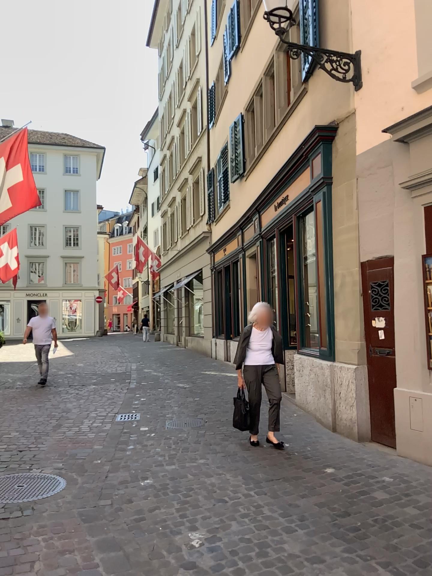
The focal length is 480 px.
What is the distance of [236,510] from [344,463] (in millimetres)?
1326

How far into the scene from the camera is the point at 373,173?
4824 mm

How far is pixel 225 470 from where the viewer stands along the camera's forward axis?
423cm

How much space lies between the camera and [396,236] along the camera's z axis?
15.0 feet

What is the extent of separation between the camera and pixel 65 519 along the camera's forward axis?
330 centimetres

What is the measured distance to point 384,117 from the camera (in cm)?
476

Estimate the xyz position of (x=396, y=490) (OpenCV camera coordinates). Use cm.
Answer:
(135, 154, 361)

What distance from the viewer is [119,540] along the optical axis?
3039mm

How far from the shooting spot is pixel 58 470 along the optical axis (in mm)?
4301

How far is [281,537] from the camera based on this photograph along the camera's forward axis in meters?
2.97

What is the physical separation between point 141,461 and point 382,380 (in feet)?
8.08

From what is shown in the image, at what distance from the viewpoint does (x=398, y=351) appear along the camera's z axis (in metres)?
4.51

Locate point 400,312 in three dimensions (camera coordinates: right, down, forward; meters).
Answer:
(1.72, 0.25, 4.49)

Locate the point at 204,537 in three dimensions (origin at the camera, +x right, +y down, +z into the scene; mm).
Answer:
(-77, 1587, 3025)
